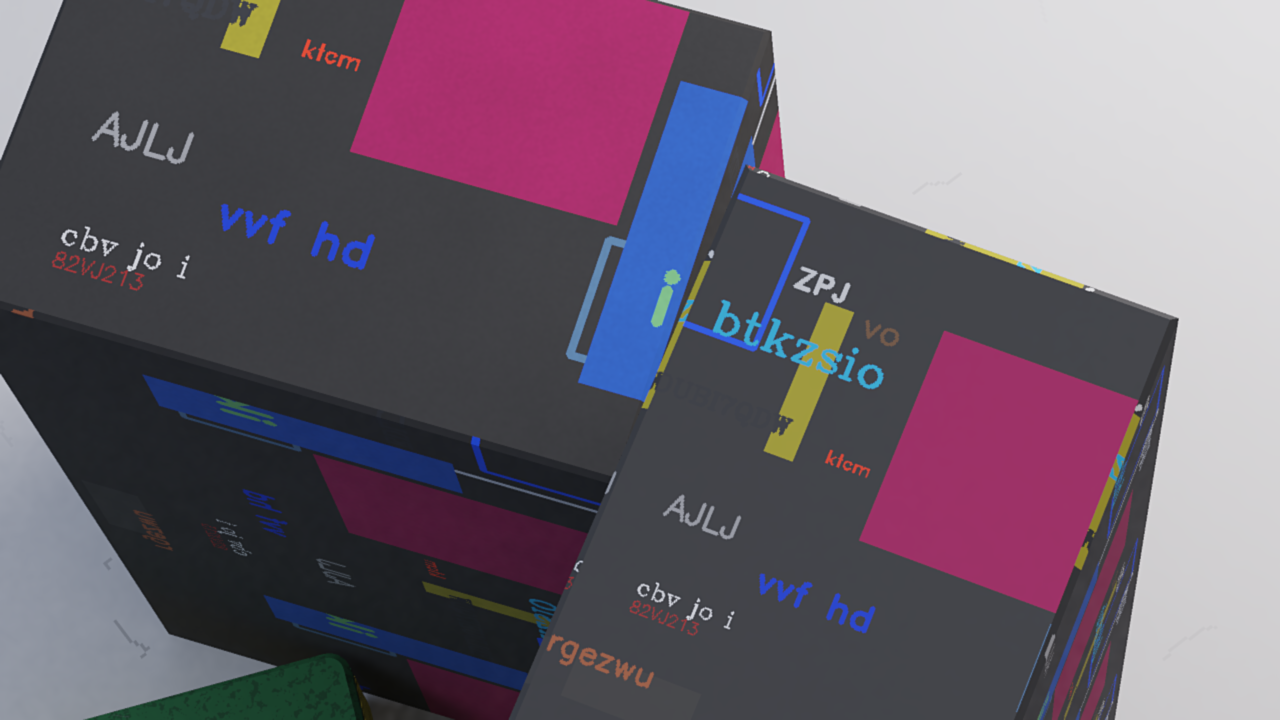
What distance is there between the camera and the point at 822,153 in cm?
73.8

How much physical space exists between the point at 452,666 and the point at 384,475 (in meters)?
0.103

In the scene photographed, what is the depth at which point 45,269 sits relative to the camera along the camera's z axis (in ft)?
1.825

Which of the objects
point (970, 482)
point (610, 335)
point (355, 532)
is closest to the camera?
point (970, 482)

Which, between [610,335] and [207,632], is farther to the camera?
[207,632]

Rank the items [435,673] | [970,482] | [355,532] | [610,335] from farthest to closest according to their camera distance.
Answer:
[435,673], [355,532], [610,335], [970,482]

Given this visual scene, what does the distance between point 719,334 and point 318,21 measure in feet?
0.409

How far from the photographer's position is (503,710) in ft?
2.262

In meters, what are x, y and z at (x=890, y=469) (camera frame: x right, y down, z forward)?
(0.027, 0.012, 0.454)

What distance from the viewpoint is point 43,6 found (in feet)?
2.485

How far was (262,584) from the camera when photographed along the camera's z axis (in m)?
0.659

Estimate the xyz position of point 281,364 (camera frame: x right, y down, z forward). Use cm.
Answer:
(-4.7, 0.1, 55.0)

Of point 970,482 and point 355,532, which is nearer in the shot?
point 970,482

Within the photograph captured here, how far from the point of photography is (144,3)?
568 mm

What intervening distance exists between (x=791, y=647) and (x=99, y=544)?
296 mm

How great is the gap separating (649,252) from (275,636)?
16.4 centimetres

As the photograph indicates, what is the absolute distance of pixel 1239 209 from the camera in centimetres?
73.0

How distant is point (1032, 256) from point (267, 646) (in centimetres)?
14.8

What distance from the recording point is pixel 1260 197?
0.730 m

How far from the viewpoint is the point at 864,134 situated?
0.739 meters

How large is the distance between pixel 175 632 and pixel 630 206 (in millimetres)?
189

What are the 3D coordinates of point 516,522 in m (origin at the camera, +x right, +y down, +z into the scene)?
(-0.017, 0.022, 0.575)
